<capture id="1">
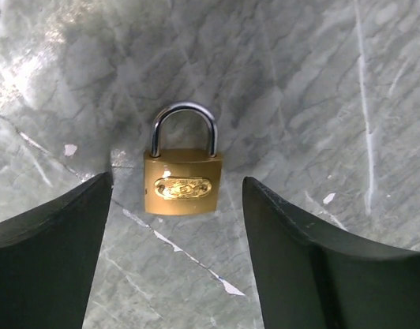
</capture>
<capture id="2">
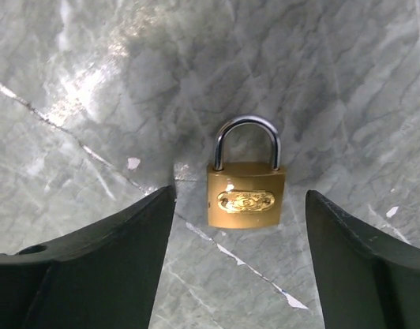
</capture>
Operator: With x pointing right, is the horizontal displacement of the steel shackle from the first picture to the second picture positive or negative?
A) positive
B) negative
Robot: A
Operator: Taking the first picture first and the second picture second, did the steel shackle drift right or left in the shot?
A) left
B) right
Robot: B
